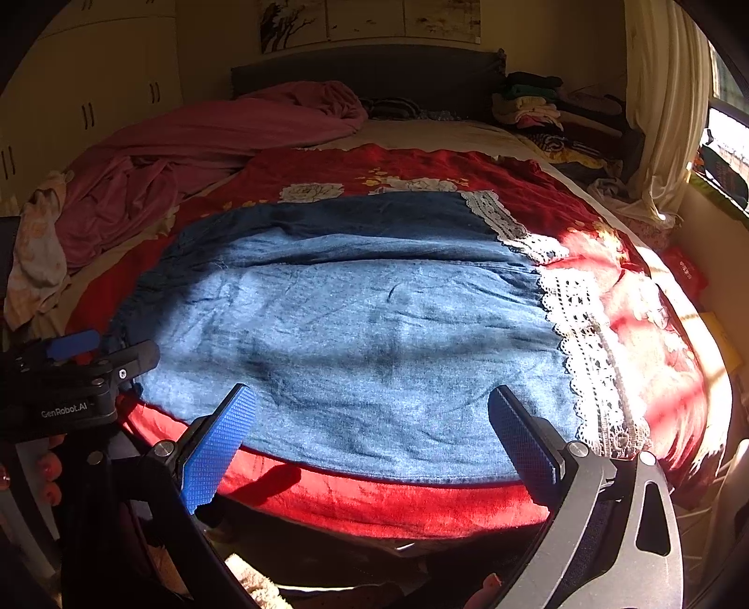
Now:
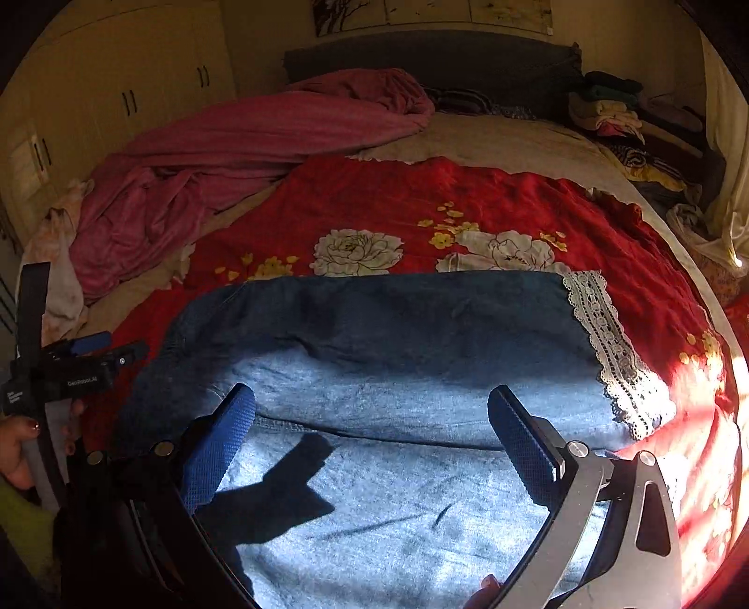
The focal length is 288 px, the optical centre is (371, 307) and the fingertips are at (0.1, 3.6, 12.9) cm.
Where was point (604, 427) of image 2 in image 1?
[502, 252]
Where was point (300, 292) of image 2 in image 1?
[273, 211]
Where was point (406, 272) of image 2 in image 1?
[347, 196]
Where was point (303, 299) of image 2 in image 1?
[276, 213]
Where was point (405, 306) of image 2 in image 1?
[345, 209]
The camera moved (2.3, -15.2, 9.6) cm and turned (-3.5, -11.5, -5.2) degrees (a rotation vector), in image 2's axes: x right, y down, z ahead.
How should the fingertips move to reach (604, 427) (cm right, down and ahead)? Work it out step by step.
Match in image 1: (502, 252)
Lens distortion: too large to triangulate
Depth by eye ≈ 15.1 cm
Right of the camera ≈ 17.7 cm
Down from the camera ≈ 9.1 cm
Offset = (right, down, depth) - fingertips = (17.7, 9.1, 15.1) - (0.1, 3.6, 12.9) = (17.6, 5.5, 2.2) cm
Between the fingers? no
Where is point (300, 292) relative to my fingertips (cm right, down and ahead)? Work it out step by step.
Match in image 1: (273, 211)
Lens distortion: too large to triangulate
Depth by eye ≈ 28.3 cm
Right of the camera ≈ -7.2 cm
Down from the camera ≈ -1.5 cm
Offset = (right, down, depth) - fingertips = (-7.2, -1.5, 28.3) - (0.1, 3.6, 12.9) = (-7.3, -5.1, 15.4) cm
Between the fingers? no
